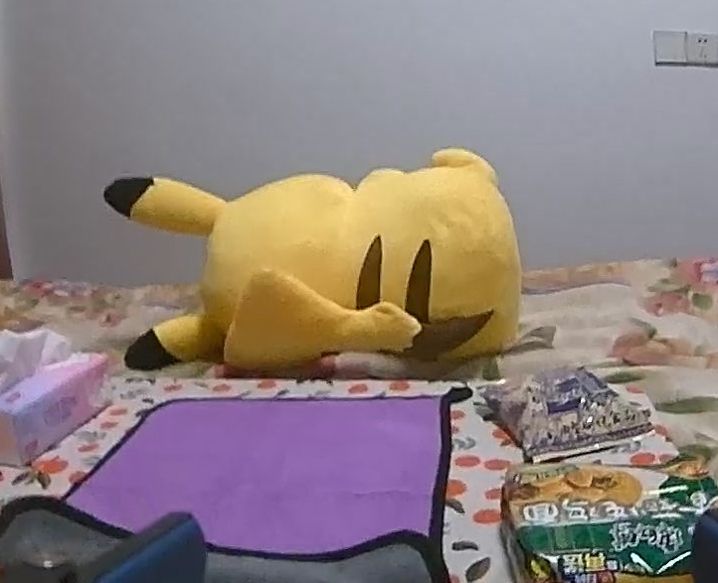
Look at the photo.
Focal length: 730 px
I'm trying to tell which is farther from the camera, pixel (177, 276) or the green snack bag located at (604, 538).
Pixel (177, 276)
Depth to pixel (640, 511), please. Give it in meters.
About 0.41 m
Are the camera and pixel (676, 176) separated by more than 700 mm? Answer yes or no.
Yes
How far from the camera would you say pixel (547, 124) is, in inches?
About 72 in
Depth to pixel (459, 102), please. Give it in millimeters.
About 1849 mm
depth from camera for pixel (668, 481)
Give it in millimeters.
About 432 mm
